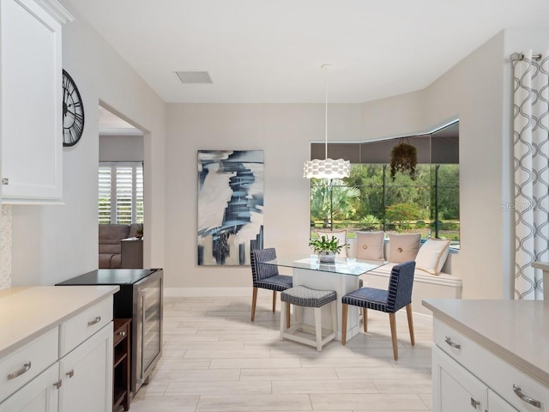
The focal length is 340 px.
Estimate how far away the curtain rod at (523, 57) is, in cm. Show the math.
Edge pixels: (509, 58), (541, 55)
Actual size ≈ 27.3 cm
Size in the image = √((541 − 509)² + (58 − 55)²) = 32 px
Distance from the camera = focal length × actual size / size in the image = 340 × 27.3 / 32 = 290.1 cm
